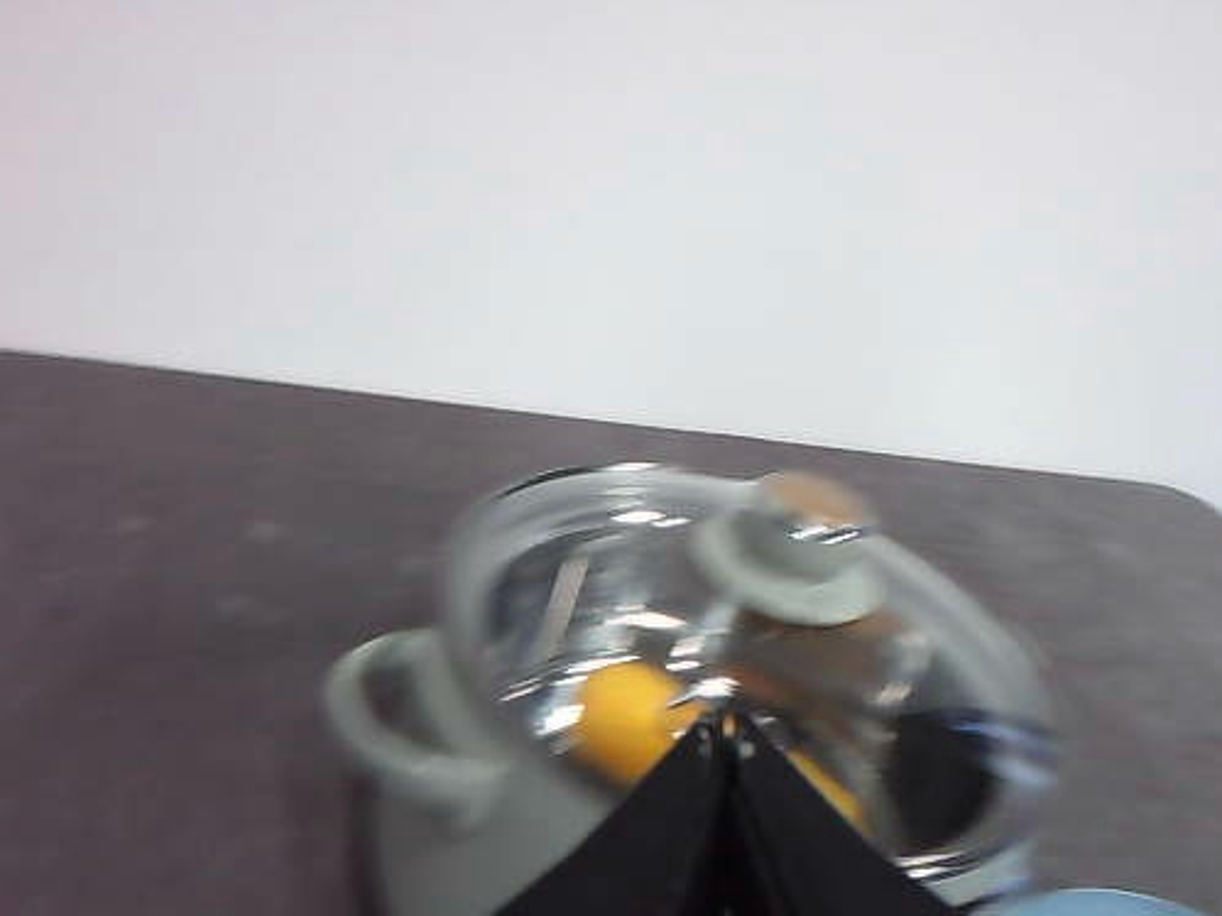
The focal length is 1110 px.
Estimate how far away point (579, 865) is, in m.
0.093
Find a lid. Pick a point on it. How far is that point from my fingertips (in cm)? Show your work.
Where the fingertips would meet: at (722, 749), depth ≈ 13.3 cm
Lid: at (615, 596), depth ≈ 46.9 cm
Ahead = object depth − fingertip depth = 46.9 − 13.3 = 33.6 cm
Right of the fingertips ≈ -4.5 cm
Down from the fingertips ≈ 0.3 cm
Total distance = √(ahead² + right² + down²) = √(33.6² + (-4.5)² + 0.3²) = 33.9 cm
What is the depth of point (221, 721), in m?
0.482
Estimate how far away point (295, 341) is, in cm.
78.7
